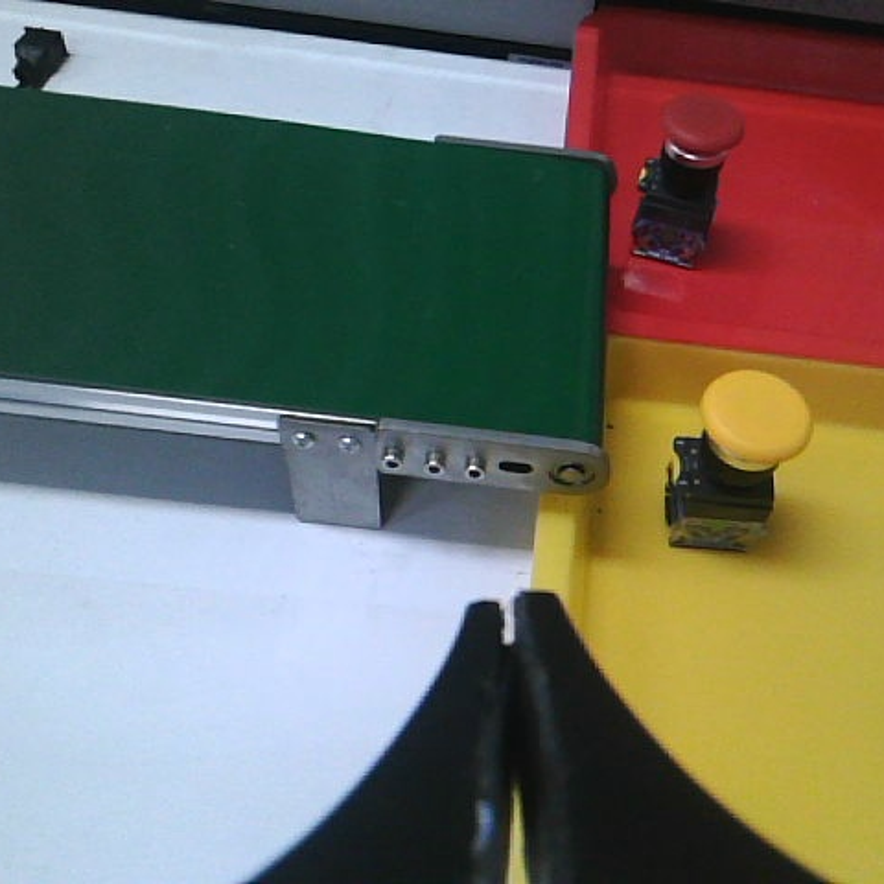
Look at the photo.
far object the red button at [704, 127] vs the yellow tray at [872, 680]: red button
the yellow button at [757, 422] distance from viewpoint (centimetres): 31
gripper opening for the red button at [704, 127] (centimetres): 4
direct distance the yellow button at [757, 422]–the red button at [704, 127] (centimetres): 16
